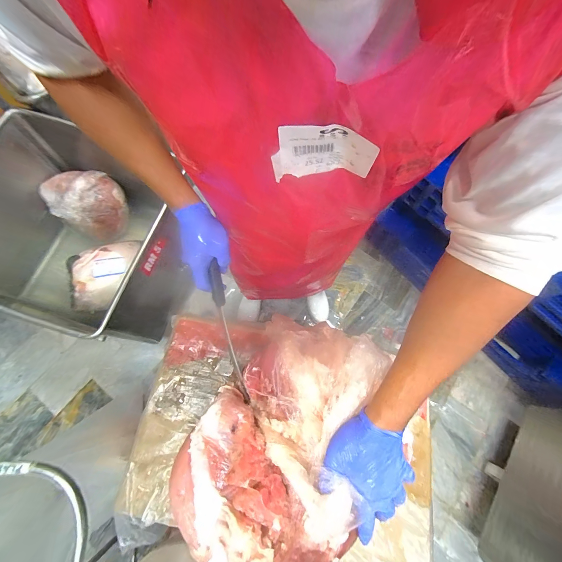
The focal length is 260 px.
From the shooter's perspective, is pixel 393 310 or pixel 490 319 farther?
pixel 393 310

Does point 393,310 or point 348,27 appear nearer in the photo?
point 348,27

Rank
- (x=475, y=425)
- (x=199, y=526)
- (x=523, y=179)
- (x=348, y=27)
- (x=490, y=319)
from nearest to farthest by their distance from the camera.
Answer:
(x=348, y=27) < (x=523, y=179) < (x=490, y=319) < (x=199, y=526) < (x=475, y=425)

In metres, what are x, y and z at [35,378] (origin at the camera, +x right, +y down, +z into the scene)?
(-1.135, 0.450, 1.206)

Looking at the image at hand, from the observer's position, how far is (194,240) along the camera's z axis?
1.409 feet

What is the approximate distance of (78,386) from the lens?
1202 millimetres

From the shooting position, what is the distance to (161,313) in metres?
1.129

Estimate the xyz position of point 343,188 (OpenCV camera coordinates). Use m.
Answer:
(0.064, -0.095, 0.268)

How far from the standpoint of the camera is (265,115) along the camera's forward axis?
0.614 feet

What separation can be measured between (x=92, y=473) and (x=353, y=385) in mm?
914

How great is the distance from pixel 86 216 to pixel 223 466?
1.114m

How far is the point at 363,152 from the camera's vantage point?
0.667 ft

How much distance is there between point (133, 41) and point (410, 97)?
0.617ft

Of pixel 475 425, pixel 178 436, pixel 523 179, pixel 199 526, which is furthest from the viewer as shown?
pixel 475 425

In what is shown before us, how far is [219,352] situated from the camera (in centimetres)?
58.2

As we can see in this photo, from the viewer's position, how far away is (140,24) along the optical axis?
0.165m

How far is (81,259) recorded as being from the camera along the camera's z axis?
1037 millimetres

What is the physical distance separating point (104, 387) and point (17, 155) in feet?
3.252

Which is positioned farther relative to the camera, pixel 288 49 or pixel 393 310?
pixel 393 310

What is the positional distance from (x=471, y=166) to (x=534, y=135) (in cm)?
6.1

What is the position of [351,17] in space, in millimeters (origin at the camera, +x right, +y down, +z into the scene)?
(35, -132, 131)

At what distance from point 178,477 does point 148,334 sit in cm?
80.2

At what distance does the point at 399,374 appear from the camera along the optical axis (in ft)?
1.037
